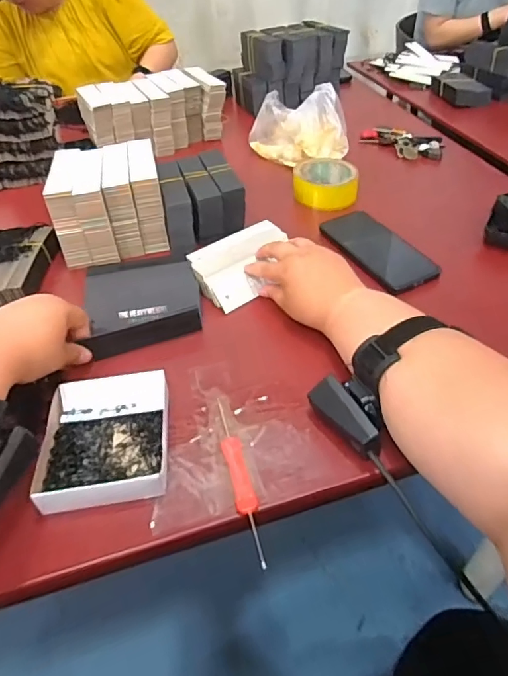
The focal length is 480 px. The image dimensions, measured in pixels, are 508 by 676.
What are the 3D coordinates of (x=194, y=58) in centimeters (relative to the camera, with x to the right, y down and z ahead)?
(-23.0, -107.3, 168.2)

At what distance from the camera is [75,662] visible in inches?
38.00

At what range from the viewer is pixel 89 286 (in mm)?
563

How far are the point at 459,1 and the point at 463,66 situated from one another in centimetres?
52.2

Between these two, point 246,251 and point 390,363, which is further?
point 246,251

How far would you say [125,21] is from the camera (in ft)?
3.92

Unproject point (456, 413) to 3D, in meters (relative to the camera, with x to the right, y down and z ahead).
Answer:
(0.142, 0.049, 0.344)

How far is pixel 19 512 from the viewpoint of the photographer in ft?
1.31

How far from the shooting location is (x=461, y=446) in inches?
13.58

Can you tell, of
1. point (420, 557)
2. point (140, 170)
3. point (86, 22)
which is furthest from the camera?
point (86, 22)

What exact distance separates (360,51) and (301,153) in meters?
1.36

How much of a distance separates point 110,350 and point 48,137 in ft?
1.50

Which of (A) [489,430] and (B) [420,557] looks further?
(B) [420,557]

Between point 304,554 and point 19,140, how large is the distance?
0.96m

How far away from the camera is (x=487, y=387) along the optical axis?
13.25 inches

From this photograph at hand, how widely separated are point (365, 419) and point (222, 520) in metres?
0.13

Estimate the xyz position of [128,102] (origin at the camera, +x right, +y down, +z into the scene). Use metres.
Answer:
(-0.215, -0.403, 0.765)

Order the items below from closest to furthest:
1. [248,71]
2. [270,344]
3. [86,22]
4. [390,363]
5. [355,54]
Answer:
1. [390,363]
2. [270,344]
3. [248,71]
4. [86,22]
5. [355,54]

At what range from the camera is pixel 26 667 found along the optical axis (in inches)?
37.06

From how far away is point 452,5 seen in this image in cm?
128.6

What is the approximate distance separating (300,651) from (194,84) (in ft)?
3.46

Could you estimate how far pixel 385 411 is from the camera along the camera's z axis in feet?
1.31

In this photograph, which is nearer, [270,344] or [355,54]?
[270,344]
